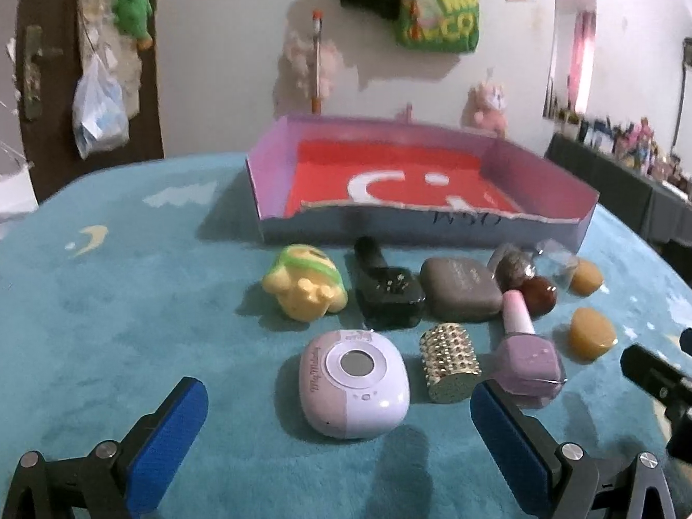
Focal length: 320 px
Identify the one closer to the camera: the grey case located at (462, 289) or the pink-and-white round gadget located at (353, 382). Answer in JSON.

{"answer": "pink-and-white round gadget"}

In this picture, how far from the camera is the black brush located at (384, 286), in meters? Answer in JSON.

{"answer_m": 0.175}

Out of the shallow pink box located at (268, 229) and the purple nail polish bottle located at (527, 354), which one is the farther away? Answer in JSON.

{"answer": "shallow pink box"}

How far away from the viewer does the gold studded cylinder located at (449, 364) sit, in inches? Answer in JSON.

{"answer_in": 5.2}

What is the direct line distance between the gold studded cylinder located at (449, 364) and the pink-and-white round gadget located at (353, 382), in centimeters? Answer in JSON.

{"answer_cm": 4.4}

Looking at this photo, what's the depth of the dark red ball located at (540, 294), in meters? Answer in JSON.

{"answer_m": 0.179}

